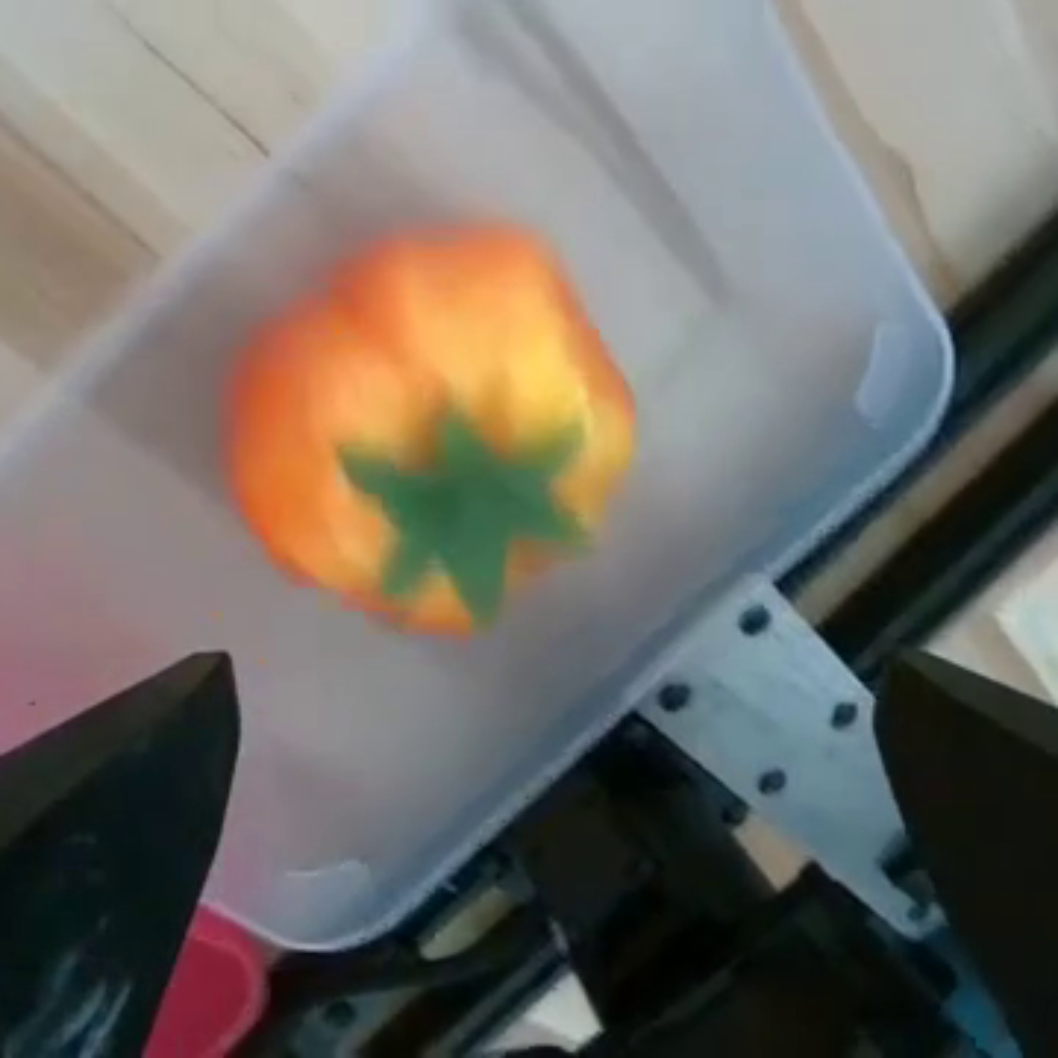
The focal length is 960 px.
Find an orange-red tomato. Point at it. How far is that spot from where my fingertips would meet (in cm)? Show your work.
Where the fingertips would meet: pixel (561, 697), depth ≈ 10.9 cm
Orange-red tomato: pixel (430, 398), depth ≈ 16.4 cm
Ahead = object depth - fingertip depth = 16.4 - 10.9 = 5.5 cm
Right of the fingertips ≈ -1.7 cm
Down from the fingertips ≈ -4.2 cm
Total distance = √(ahead² + right² + down²) = √(5.5² + (-1.7)² + (-4.2)²) = 7.1 cm
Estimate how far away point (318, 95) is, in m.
0.193
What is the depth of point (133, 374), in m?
0.206
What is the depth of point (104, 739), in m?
0.081
